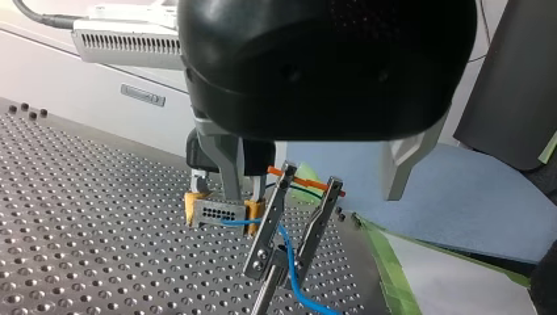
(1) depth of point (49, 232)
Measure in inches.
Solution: Roughly 13.9 inches.
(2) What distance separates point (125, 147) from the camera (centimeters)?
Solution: Roughly 61.5 centimeters.
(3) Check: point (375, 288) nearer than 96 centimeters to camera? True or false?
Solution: True.
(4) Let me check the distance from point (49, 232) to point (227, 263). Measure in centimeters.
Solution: Roughly 16.3 centimeters.
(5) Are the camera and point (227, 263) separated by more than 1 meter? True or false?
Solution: False.
